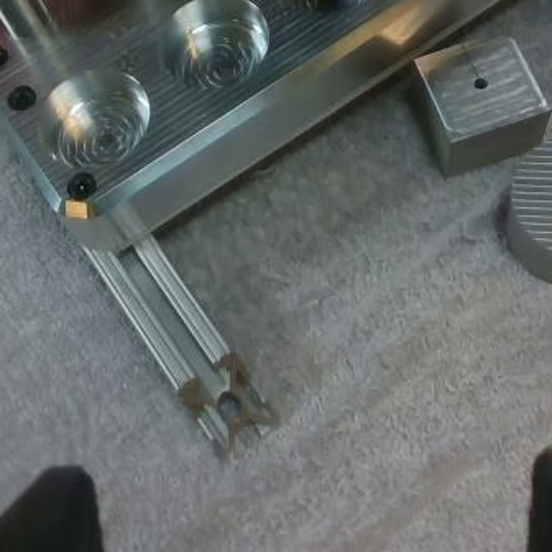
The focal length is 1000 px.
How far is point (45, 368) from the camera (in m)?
0.383
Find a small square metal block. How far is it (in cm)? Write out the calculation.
Position in the image: (488, 110)
Edges: (465, 44), (501, 160)
Span in the image = √((501 - 465)² + (160 - 44)²) = 121 px
True span ≈ 4.7 cm
Depth = focal length · true span / span in the image = 1000 · 4.7 / 121 = 38.8 cm
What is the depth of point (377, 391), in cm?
36.1
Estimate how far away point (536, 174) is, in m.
0.359
